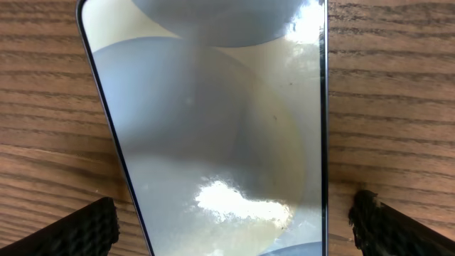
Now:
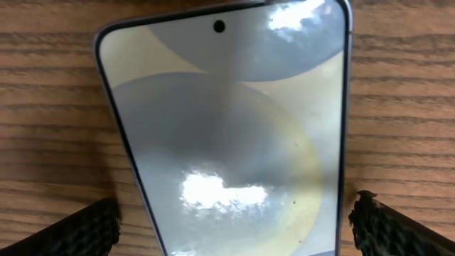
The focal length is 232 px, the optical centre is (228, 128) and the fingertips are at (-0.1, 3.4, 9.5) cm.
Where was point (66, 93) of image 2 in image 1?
[56, 61]
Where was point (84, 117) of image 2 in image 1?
[72, 85]
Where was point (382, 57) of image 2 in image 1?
[369, 28]
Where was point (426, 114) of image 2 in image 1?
[424, 93]
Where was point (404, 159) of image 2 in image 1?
[400, 145]
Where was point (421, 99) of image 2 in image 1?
[416, 77]
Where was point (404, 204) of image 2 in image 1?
[403, 198]
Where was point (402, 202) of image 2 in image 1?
[401, 195]
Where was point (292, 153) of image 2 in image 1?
[271, 128]
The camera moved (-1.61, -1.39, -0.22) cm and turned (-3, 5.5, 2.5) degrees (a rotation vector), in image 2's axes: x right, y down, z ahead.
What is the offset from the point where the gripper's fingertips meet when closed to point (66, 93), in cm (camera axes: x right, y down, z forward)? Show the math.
Match in image 1: (56, 61)
Lens distortion: small
With the camera's turn undone = (56, 61) rotated by (3, -5.5, -2.5) degrees = (12, 50)
Shift in x = 12 - 66 = -54 px
Pixels from centre = 12 - 228 = -216 px
Depth = (focal length * move right - pixels from centre * move ahead) / shift = (232 * (-1.61) - (-216) * (-0.22)) / (-54) = (-373.52 - 47.52) / (-54) = -421.04 / (-54) = 7.8 cm
Right of the camera = (x - centre x) * depth / focal length = (66 - 228) * 7.8 / 232 = -5.4 cm
Down from the camera = (y - centre y) * depth / focal length = (93 - 128) * 7.8 / 232 = -1.2 cm
From the fingertips = (right, down, depth) - fingertips = (-5.4, -1.2, 7.8) - (-0.1, 3.4, 9.5) = (-5.3, -4.6, -1.7) cm
Is that point where the fingertips would close? no
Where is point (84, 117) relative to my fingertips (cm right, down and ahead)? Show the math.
Match in image 1: (72, 85)
Lens distortion: small
With the camera's turn undone = (72, 85) rotated by (3, -5.5, -2.5) degrees = (33, 77)
Shift in x = 33 - 84 = -51 px
Pixels from centre = 33 - 228 = -195 px
Depth = (focal length * move right - pixels from centre * move ahead) / shift = (232 * (-1.61) - (-195) * (-0.22)) / (-51) = (-373.52 - 42.9) / (-51) = -416.42 / (-51) = 8.2 cm
Right of the camera = (x - centre x) * depth / focal length = (84 - 228) * 8.2 / 232 = -5.1 cm
Down from the camera = (y - centre y) * depth / focal length = (117 - 128) * 8.2 / 232 = -0.4 cm
From the fingertips = (right, down, depth) - fingertips = (-5.1, -0.4, 8.2) - (-0.1, 3.4, 9.5) = (-5.0, -3.8, -1.3) cm
Is that point where the fingertips would close? no
